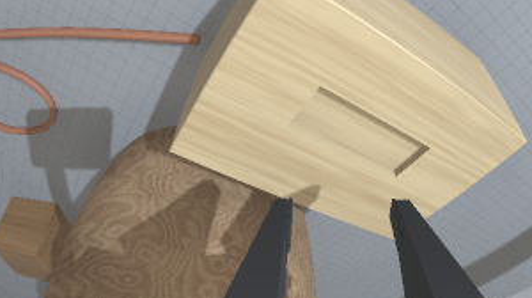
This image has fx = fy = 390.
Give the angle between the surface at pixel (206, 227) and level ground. About 87°.
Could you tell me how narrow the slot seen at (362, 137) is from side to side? About 0.021 meters.
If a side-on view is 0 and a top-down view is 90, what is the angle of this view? About 44°.
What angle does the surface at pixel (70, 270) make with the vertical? About 1°.
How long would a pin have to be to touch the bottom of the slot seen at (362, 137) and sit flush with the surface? About 0.004 meters.
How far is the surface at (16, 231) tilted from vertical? About 0°.
